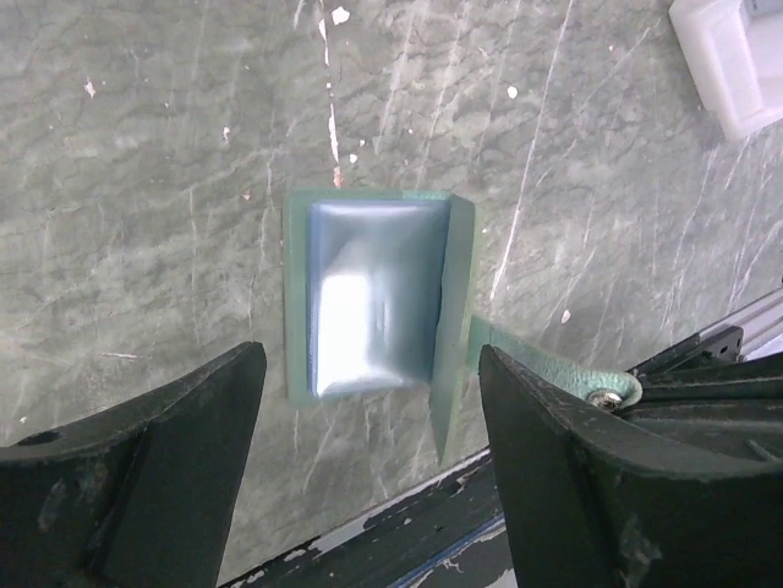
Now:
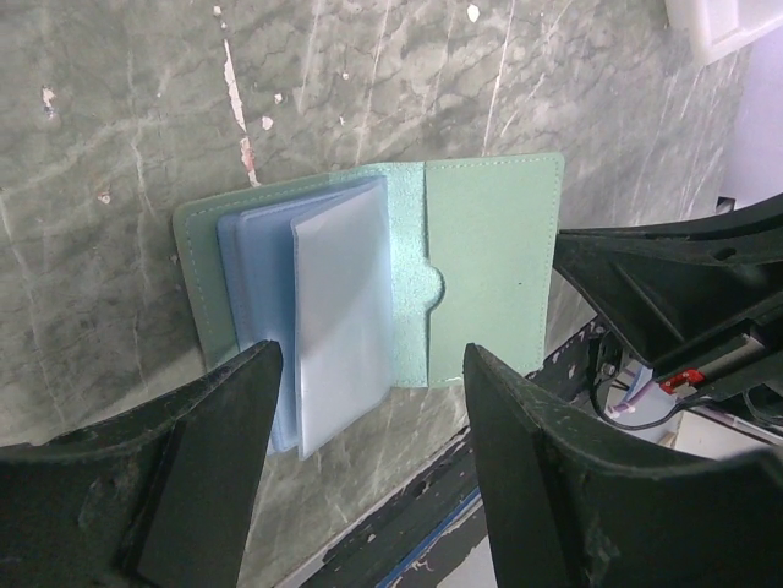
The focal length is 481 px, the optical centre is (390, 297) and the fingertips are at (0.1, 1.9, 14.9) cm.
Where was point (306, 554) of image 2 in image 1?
[350, 515]
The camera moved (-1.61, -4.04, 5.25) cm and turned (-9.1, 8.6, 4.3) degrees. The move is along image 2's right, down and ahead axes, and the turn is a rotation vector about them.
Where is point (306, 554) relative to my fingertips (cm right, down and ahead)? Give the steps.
Same point in image 1: (350, 515)
Lens distortion: small
Corrected for the turn = (350, 515) rotated by (9.1, -8.6, -4.3) degrees = (293, 437)
Parallax in y = 437 − 554 = -117 px
Pixels from centre = 437 − 297 = 140 px
Depth = (focal length × move down − pixels from centre × move ahead) / parallax = (481 × (-4.04) − 140 × 5.25) / (-117) = (-1943.24 − 735) / (-117) = -2678.24 / (-117) = 22.9 cm
Right of the camera ≈ -4.0 cm
Down from the camera ≈ 12.4 cm
From the fingertips = (right, down, depth) − fingertips = (-4.0, 12.4, 22.9) − (0.1, 1.9, 14.9) = (-4.1, 10.5, 8.0) cm
Between the fingers? no
